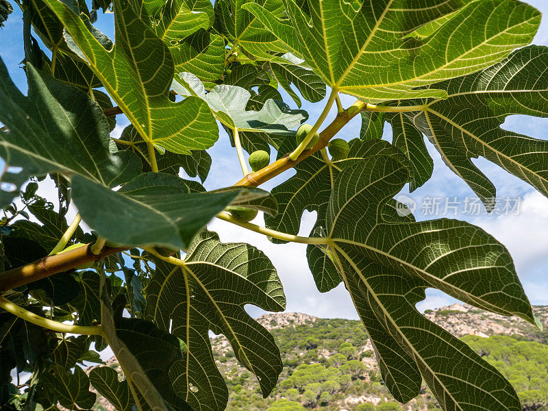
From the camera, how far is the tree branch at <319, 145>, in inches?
19.8 inches.

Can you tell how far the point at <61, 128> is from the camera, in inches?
14.7 inches.

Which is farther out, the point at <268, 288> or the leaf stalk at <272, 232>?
The point at <268, 288>.

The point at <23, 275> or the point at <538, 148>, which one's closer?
The point at <23, 275>.

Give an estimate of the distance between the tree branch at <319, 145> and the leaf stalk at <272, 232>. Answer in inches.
4.0 inches.

